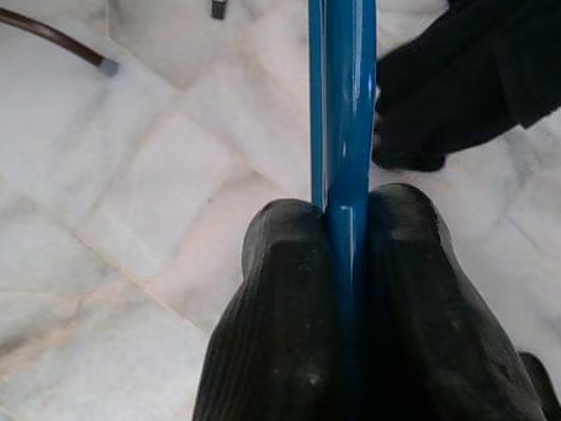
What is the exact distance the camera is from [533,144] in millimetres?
860

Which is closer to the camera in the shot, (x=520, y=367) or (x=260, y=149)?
(x=520, y=367)

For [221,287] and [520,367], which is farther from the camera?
[221,287]

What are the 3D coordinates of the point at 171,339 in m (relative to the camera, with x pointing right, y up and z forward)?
(-0.158, -0.188, 0.745)

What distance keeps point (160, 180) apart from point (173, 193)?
1.16 inches

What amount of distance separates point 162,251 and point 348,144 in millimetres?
724

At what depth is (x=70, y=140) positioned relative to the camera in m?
0.803

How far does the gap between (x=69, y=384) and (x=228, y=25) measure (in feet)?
2.033

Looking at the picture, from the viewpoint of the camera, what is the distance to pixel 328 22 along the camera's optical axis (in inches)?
3.16

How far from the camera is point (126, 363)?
73.3cm

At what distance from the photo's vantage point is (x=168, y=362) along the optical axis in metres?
0.737

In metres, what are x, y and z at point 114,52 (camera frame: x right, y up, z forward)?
(-0.279, 0.266, 0.841)

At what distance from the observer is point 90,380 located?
72.5 centimetres

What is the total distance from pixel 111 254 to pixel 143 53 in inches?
13.39

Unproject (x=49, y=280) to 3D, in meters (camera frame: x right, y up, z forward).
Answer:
(-0.337, -0.102, 0.752)

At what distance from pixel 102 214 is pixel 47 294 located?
0.138 metres

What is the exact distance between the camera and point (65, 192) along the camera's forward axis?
783 millimetres

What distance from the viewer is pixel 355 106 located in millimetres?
77

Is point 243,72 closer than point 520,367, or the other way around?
point 520,367

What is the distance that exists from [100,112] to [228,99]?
0.207 m

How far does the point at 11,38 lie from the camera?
83.9cm
